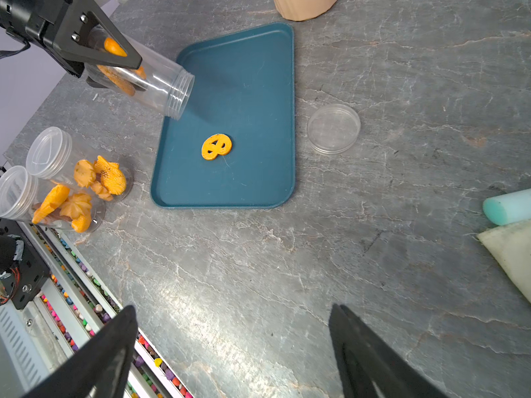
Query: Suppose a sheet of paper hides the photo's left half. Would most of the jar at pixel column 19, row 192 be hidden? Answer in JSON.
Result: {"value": "yes"}
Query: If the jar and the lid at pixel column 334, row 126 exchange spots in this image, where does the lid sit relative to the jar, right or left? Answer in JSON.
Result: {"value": "left"}
